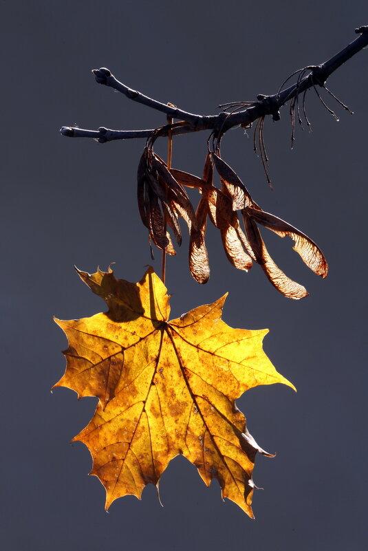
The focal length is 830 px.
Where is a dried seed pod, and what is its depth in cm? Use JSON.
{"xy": [199, 245], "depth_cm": 28.7}
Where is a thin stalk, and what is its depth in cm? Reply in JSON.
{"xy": [168, 166], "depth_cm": 31.2}
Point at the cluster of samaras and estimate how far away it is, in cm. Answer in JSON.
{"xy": [221, 214], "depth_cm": 29.6}
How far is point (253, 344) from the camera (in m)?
0.306
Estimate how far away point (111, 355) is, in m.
0.299
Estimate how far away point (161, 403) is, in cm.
30.9
